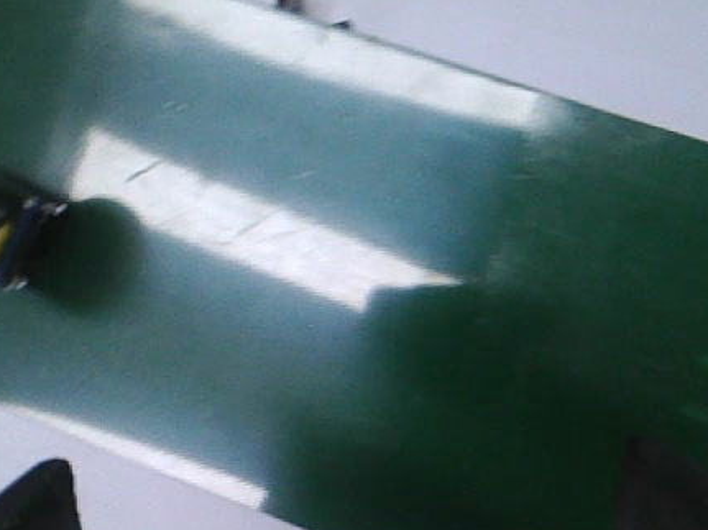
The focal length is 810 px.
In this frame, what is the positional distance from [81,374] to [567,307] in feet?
0.482

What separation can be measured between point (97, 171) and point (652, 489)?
0.642 ft

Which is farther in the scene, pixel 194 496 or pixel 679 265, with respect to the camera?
pixel 194 496

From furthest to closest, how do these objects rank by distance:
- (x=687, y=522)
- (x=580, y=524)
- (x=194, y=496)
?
1. (x=194, y=496)
2. (x=580, y=524)
3. (x=687, y=522)

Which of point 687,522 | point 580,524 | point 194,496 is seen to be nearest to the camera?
point 687,522

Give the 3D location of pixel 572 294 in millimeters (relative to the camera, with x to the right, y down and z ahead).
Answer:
(62, 9, 233)

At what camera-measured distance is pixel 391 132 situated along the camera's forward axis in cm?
24.0

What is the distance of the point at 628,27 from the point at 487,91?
9.9 cm

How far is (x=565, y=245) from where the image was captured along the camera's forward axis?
23.4cm

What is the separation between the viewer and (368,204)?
9.45 inches

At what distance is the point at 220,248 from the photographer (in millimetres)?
244

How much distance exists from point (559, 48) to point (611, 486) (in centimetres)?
16.3

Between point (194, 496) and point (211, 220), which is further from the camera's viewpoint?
point (194, 496)

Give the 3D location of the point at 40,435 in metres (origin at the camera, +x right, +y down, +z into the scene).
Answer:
(-0.125, 0.068, 0.320)

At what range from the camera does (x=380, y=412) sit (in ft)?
0.776

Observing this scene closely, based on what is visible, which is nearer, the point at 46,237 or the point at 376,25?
the point at 46,237

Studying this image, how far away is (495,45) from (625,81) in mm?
49

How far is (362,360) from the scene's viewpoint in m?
0.238

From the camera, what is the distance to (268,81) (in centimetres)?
24.5

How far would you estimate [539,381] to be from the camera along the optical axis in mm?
233

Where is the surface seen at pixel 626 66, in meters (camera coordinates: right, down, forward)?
(0.100, -0.073, 0.304)

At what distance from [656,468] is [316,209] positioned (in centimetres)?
15.5

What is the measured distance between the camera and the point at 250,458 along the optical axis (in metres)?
0.240
